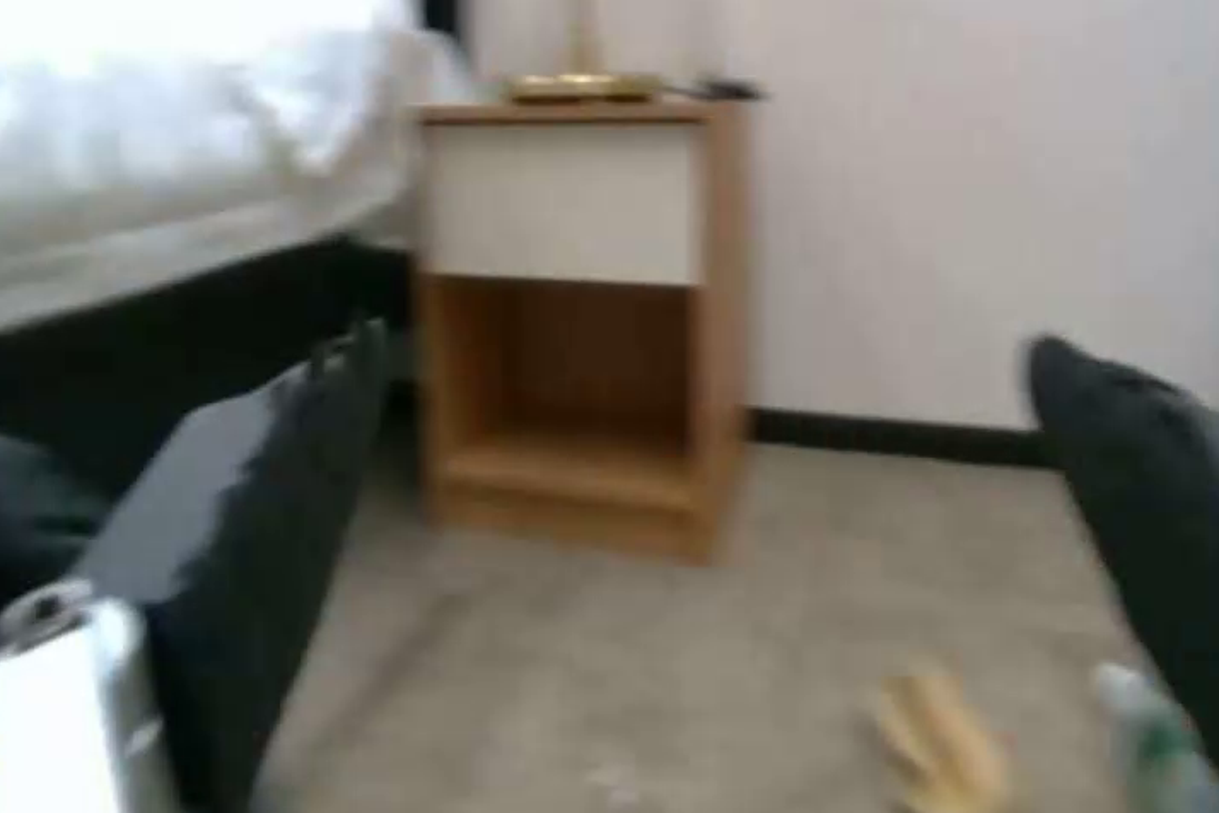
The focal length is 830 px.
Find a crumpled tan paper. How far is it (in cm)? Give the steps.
Location: (944, 769)
Opposite edges: (894, 787), (1010, 756)
Size in the image = sqrt((1010 - 894)**2 + (787 - 756)**2) = 120 px
Physical size ~ 10.5 cm
Distance = focal length * physical size / size in the image = 830 * 10.5 / 120 = 72.6 cm
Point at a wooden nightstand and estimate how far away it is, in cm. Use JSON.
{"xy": [583, 313], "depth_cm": 138.2}
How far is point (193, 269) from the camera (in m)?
0.78
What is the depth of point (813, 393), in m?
1.39
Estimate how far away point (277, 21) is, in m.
0.85
